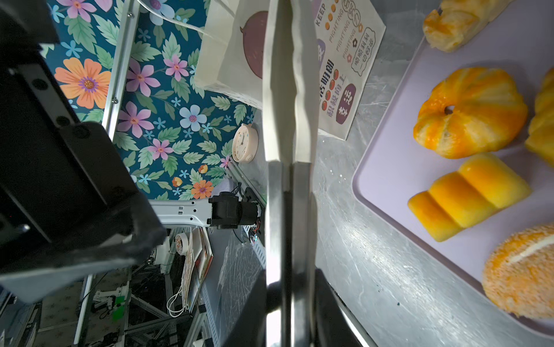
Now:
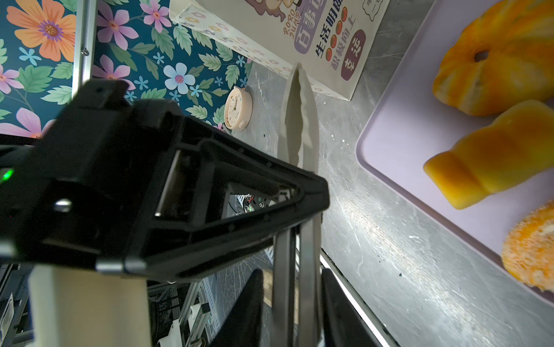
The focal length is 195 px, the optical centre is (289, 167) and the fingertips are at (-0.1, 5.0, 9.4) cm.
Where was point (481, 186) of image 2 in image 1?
[453, 221]
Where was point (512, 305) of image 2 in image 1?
[498, 332]
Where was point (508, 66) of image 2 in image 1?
[467, 122]
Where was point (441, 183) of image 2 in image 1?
[421, 219]
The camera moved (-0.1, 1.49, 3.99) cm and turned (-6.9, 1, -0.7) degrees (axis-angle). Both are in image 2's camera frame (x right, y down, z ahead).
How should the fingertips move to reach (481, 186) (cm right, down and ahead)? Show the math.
Match in image 1: (453, 221)
Lens distortion: small
Corrected for the turn = (453, 221) rotated by (6.9, -1, 0.7) degrees = (443, 198)
Disparity in x = 443 - 481 = -38 px
Pixels from centre = 443 - 289 = 154 px
Depth = (focal length * move right - pixels from centre * move ahead) / disparity = (195 * (-0.1) - 154 * 3.99) / (-38) = (-19.5 - 614.46) / (-38) = -633.96 / (-38) = 16.7 cm
Right of the camera = (x - centre x) * depth / focal length = (481 - 289) * 16.7 / 195 = 16.4 cm
Down from the camera = (y - centre y) * depth / focal length = (186 - 167) * 16.7 / 195 = 1.6 cm
Offset = (right, down, depth) - fingertips = (16.4, 1.6, 16.7) - (-0.1, 5.0, 9.4) = (16.5, -3.4, 7.3) cm
Would the fingertips close on that exact spot? no
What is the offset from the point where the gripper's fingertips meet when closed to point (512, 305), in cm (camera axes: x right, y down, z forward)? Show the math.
Match in image 1: (498, 332)
Lens distortion: small
Corrected for the turn = (498, 332) rotated by (6.9, -1, 0.7) degrees = (472, 295)
Disparity in x = 472 - 512 = -40 px
Pixels from centre = 472 - 289 = 183 px
Depth = (focal length * move right - pixels from centre * move ahead) / disparity = (195 * (-0.1) - 183 * 3.99) / (-40) = (-19.5 - 730.17) / (-40) = -749.67 / (-40) = 18.7 cm
Right of the camera ≈ 21.5 cm
Down from the camera ≈ 12.5 cm
Offset = (right, down, depth) - fingertips = (21.5, 12.5, 18.7) - (-0.1, 5.0, 9.4) = (21.6, 7.5, 9.3) cm
Would the fingertips close on that exact spot? no
